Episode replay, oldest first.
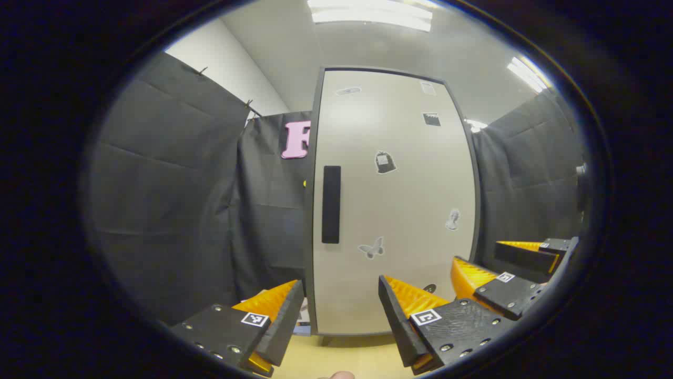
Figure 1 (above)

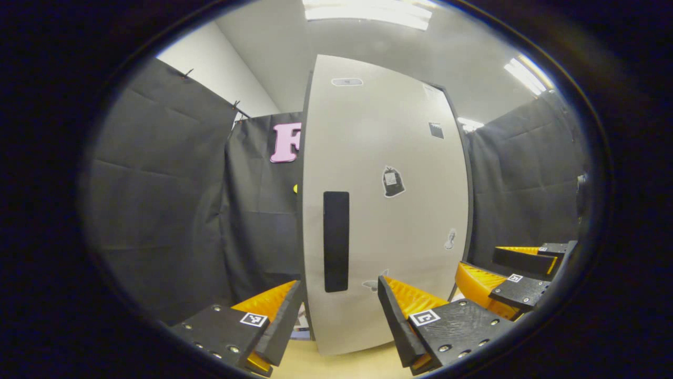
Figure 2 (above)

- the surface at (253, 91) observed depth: 1.672 m
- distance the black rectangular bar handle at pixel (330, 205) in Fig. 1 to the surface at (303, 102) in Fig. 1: 2.865 m
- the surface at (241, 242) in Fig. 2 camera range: 0.838 m
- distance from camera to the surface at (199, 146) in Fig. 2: 0.747 m
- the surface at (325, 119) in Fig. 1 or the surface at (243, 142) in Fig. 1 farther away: the surface at (243, 142) in Fig. 1
